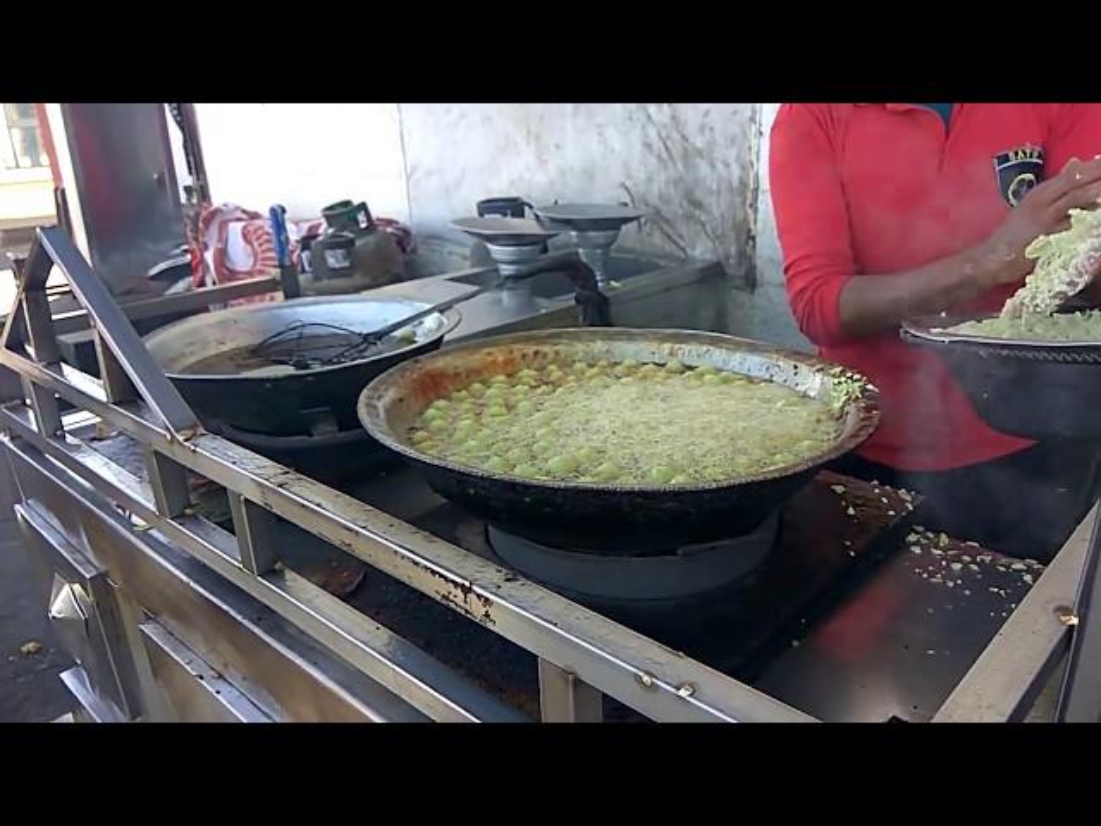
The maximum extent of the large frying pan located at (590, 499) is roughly 1.8 ft.
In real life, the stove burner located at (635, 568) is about 1.0 ft long.
